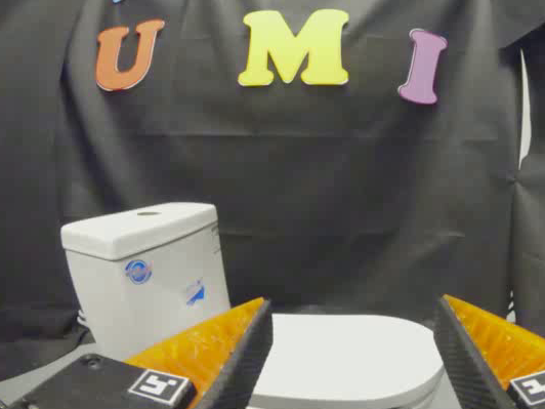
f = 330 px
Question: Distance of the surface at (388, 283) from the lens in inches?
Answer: 48.2

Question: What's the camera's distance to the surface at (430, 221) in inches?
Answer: 44.7

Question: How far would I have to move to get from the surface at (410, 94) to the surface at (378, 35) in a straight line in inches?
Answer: 11.3

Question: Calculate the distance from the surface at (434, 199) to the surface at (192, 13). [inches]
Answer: 50.0

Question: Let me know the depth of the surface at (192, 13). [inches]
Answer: 42.3

